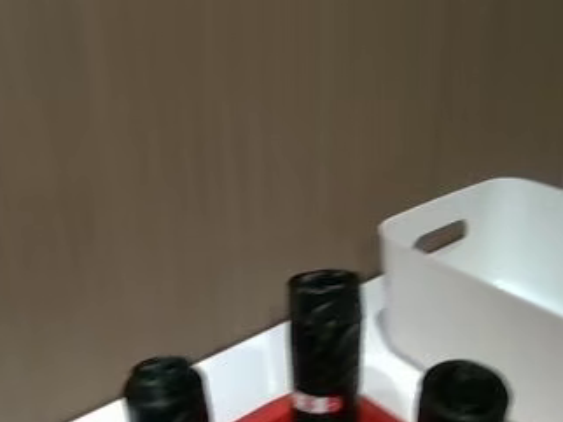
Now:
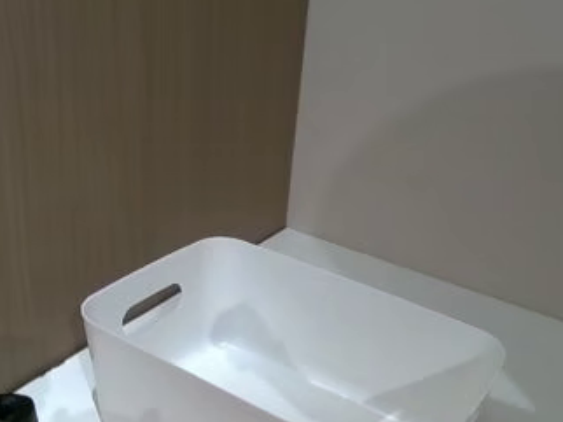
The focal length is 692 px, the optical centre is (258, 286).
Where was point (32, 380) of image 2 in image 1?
hidden
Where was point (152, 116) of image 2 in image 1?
[447, 60]
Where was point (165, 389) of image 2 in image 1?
[459, 302]
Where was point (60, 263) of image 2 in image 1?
[353, 195]
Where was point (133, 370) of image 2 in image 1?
[427, 284]
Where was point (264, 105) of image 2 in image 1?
[554, 57]
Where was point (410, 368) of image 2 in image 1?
out of view
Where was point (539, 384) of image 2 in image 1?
out of view
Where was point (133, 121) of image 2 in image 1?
[430, 64]
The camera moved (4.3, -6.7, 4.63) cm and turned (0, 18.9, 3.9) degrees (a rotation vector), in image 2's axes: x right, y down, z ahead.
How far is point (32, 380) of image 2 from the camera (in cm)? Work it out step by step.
Same point in image 1: hidden, so can't triangulate
Depth by eye ≈ 64.2 cm
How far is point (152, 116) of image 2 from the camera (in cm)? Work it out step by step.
Same point in image 1: (447, 60)
Lens distortion: small
Without the rotation = (447, 60) rotated by (0, -18.9, -3.9) degrees = (199, 62)
Parallax in y = 62 − 116 = -54 px
Pixels from centre = 62 − 286 = -224 px
Depth = (focal length × move down − pixels from centre × move ahead) / parallax = (692 × (-6.7) − (-224) × 4.63) / (-54) = (-4636.4 − (-1037.12)) / (-54) = -3599.28 / (-54) = 66.7 cm
